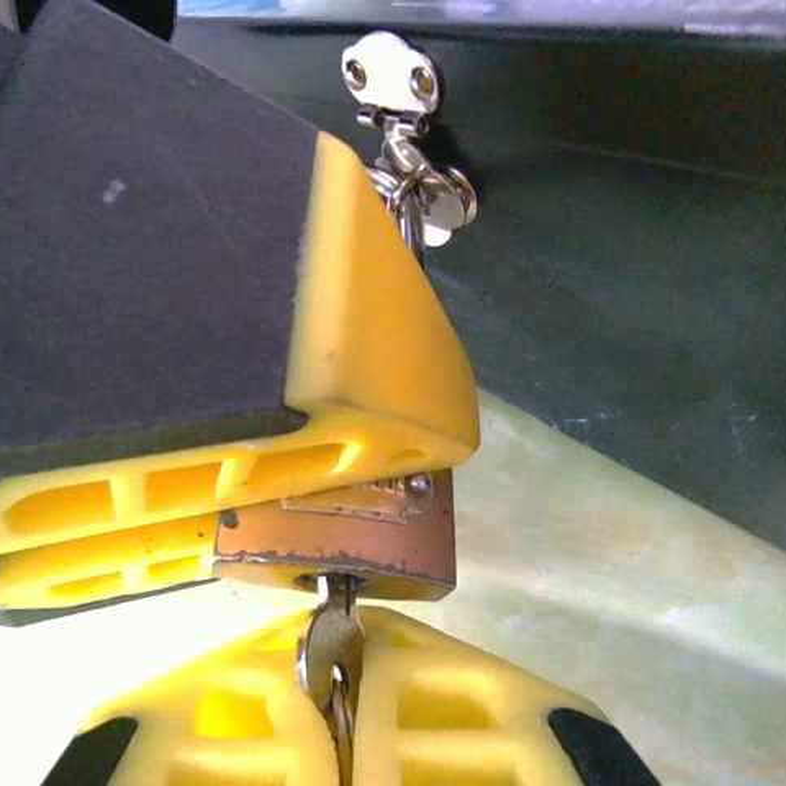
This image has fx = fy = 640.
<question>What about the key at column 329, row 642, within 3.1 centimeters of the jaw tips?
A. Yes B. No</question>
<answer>A.</answer>
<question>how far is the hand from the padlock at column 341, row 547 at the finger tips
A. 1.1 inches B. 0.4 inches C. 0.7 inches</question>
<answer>A.</answer>
